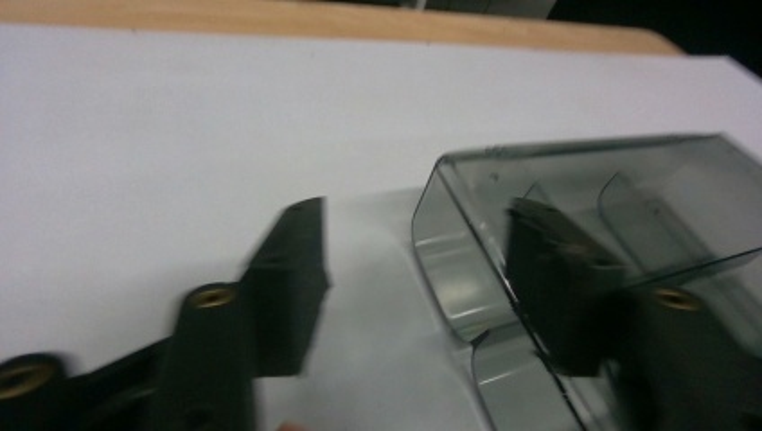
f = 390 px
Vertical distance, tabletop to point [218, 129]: 0 centimetres
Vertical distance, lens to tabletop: 14 centimetres
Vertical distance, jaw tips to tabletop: 5 centimetres
